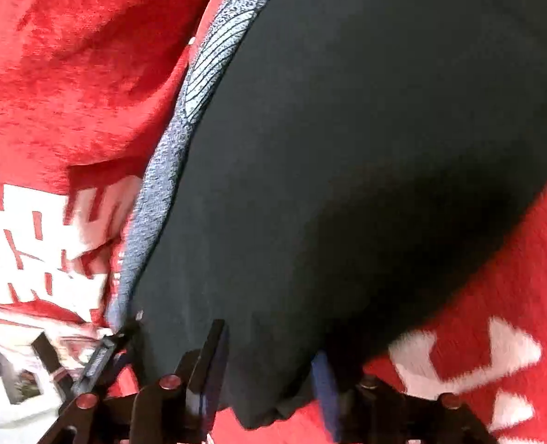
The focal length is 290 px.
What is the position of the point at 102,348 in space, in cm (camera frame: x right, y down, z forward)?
(-17.3, 12.3, 22.7)

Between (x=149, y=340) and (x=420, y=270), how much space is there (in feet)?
0.874

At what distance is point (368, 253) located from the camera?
9.7cm

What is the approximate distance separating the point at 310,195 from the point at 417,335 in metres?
0.069

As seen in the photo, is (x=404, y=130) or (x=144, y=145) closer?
(x=404, y=130)

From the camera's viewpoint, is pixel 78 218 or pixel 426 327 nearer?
pixel 426 327

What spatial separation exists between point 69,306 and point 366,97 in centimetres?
52.9

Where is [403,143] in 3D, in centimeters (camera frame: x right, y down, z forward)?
(4.4, -2.7, 8.7)

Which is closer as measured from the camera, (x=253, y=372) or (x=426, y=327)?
(x=426, y=327)

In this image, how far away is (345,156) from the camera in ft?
0.336

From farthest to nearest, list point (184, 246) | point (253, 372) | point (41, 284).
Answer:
1. point (41, 284)
2. point (184, 246)
3. point (253, 372)

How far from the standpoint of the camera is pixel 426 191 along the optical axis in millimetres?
82

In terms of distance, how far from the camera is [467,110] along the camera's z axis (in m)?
0.068

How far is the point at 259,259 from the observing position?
0.136 meters

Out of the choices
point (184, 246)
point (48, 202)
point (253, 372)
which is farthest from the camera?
point (48, 202)

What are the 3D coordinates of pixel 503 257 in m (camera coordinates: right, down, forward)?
(0.072, 0.009, 0.067)

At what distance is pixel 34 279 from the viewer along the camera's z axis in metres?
0.328

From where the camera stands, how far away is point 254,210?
0.138 m

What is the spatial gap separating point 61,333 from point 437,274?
1.975 ft

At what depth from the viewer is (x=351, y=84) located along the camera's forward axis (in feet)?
0.323

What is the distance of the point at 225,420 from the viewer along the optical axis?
0.618 feet

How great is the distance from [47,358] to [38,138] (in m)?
0.214

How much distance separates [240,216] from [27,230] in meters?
0.305
